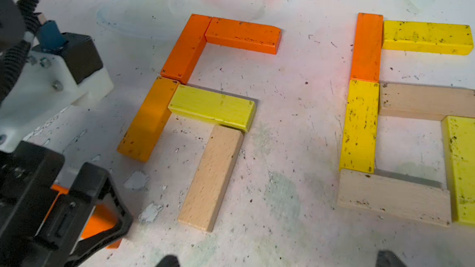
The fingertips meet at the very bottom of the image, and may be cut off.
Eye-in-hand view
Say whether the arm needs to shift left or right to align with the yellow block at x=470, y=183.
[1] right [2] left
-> 1
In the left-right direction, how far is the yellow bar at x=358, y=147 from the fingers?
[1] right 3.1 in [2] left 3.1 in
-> 1
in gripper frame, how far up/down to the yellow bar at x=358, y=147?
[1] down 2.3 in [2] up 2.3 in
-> 1
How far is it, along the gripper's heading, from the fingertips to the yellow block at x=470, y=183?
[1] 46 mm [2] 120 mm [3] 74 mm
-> 2
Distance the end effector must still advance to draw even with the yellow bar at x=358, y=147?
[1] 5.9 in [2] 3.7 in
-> 1
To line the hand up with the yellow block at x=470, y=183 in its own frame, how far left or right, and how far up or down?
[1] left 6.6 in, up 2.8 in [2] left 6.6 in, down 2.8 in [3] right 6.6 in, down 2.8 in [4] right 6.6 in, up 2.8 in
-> 3
